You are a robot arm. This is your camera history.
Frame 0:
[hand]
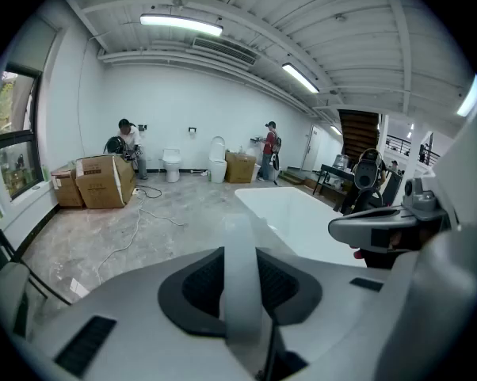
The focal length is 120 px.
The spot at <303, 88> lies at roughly 2.37 meters from the camera.
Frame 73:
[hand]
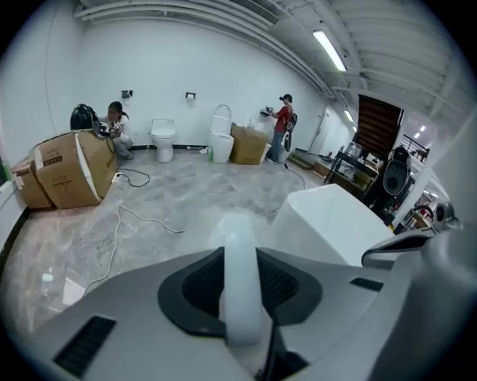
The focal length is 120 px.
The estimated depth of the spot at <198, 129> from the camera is 2.14 meters.
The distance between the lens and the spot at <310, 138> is 3.83 meters.
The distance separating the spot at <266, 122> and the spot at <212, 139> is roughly 1.64 meters.
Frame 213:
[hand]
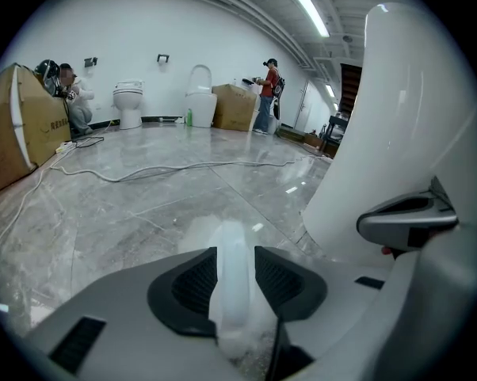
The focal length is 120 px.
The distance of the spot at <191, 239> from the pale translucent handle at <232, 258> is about 0.08 meters.
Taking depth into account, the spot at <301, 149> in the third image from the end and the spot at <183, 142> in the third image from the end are 4.19 meters apart.
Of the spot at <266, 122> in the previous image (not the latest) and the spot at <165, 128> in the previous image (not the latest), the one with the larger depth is the spot at <266, 122> in the previous image (not the latest).
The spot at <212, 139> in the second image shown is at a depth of 1.86 meters.
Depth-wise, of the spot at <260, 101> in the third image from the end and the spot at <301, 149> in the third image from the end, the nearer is the spot at <260, 101> in the third image from the end.
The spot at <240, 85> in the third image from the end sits 2.41 meters from the camera.
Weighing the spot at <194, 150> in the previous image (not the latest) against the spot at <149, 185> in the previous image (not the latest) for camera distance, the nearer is the spot at <149, 185> in the previous image (not the latest).
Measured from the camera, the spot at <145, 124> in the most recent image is 1.22 meters away.
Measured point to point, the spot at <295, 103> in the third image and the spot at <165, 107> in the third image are 3.93 meters apart.
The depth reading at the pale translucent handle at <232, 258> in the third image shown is 0.16 meters.
